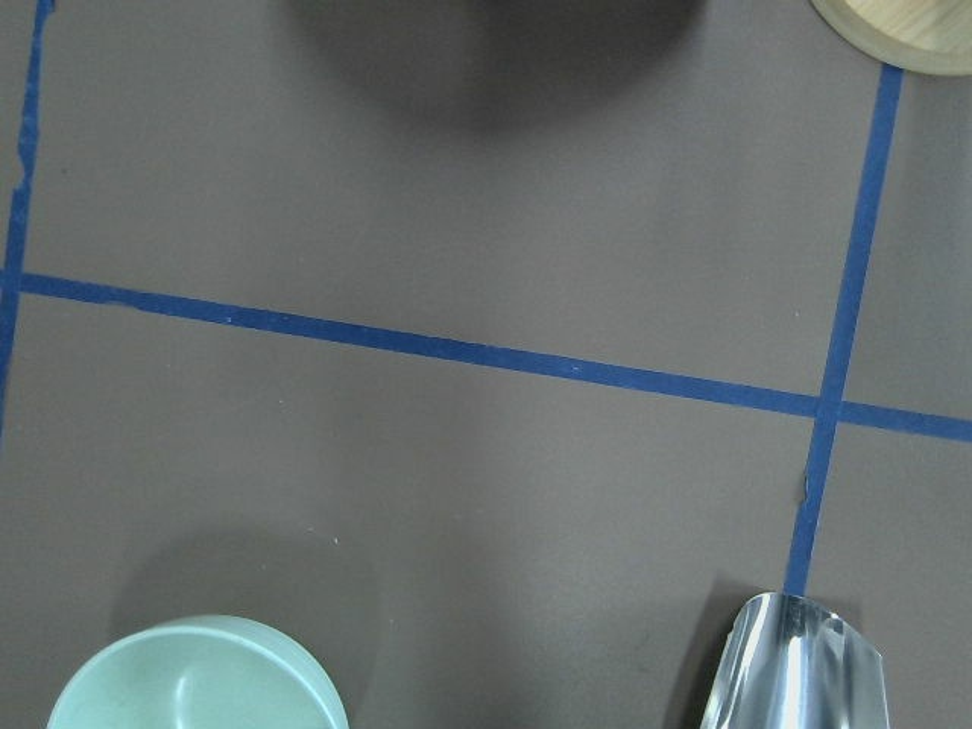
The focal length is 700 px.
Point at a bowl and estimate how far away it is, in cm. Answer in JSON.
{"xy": [207, 672], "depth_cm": 34.7}
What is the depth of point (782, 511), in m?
0.330
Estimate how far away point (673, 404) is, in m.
0.331
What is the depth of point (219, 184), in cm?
33.9
